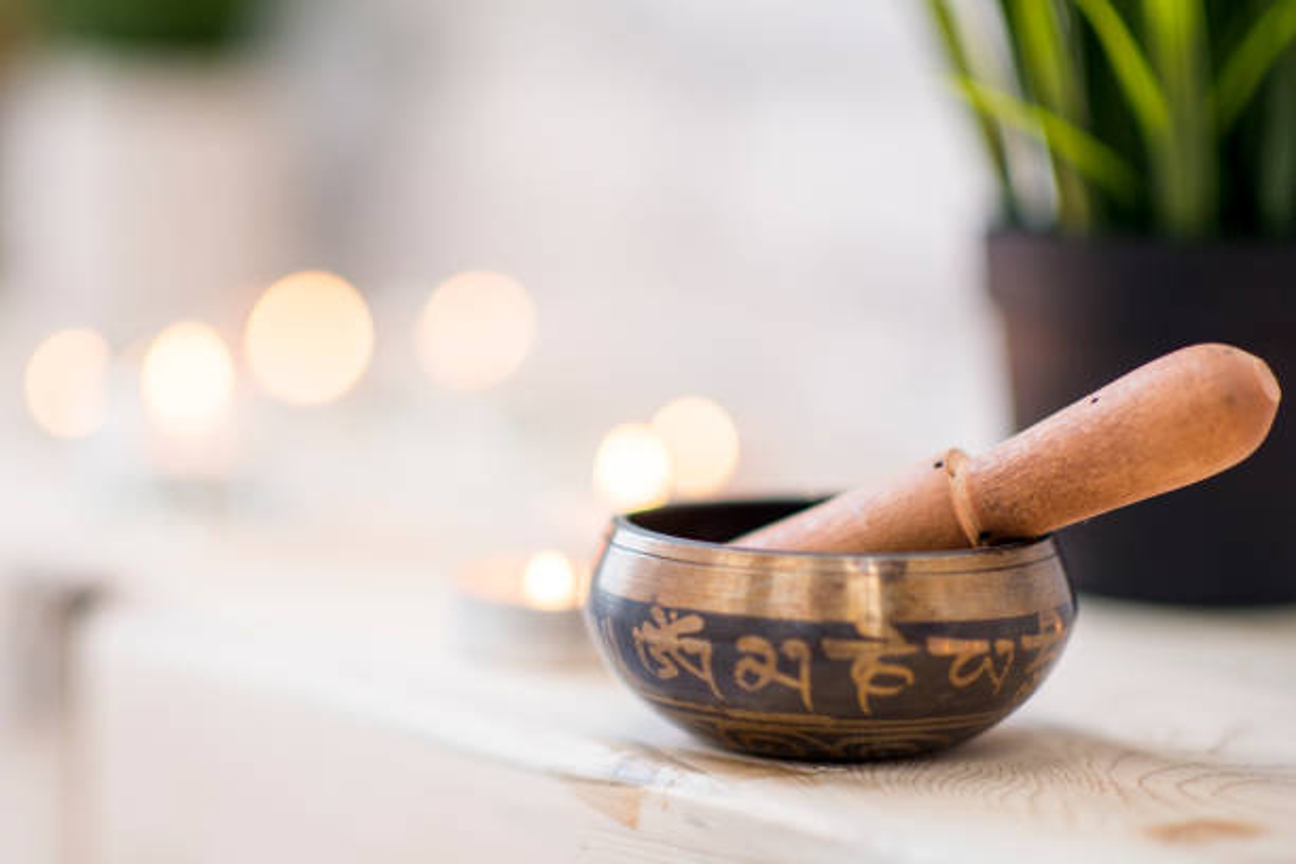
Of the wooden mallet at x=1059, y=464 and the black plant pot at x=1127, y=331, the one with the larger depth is the black plant pot.
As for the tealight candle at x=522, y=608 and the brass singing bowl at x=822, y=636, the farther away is the tealight candle.
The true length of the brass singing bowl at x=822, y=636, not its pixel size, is 0.09 m.
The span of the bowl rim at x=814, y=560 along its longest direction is 0.09 m.
